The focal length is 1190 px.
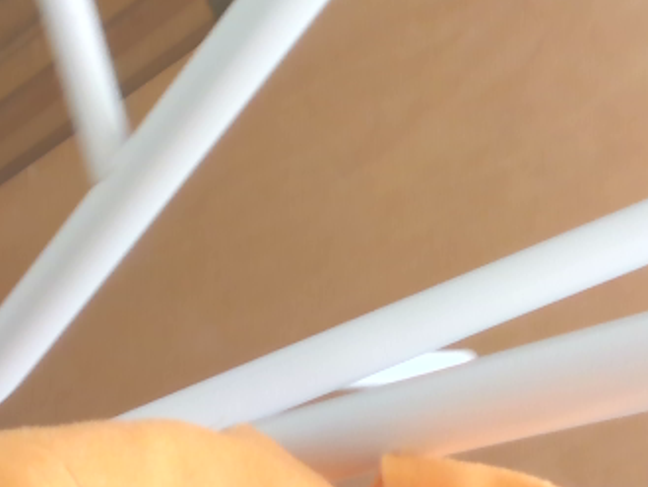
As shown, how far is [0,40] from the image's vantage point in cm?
175.2

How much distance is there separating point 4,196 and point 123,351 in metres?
0.298

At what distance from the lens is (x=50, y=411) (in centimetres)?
189.7

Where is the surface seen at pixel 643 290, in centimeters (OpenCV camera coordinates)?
(41.9, 6.2, 159.4)

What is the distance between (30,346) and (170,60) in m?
1.344

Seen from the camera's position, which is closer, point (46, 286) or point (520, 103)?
point (46, 286)

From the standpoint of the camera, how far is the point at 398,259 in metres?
1.734

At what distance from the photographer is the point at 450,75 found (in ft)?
5.257

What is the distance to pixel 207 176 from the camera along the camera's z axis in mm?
1753

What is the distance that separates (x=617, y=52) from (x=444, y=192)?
30.2 centimetres

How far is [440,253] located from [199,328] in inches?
15.28

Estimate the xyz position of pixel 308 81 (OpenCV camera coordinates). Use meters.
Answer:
(-0.022, -0.226, 1.662)

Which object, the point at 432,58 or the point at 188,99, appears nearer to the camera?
the point at 188,99

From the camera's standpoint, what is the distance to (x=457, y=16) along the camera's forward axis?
5.133 feet

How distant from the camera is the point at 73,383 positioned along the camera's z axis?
187.1cm

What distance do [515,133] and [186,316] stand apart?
0.573 metres

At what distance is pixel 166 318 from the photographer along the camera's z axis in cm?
182.0

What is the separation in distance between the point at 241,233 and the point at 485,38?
1.534 ft

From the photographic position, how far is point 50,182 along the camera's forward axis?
5.746 ft

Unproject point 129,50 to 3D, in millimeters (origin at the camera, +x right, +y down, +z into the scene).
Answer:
(-280, -278, 1700)
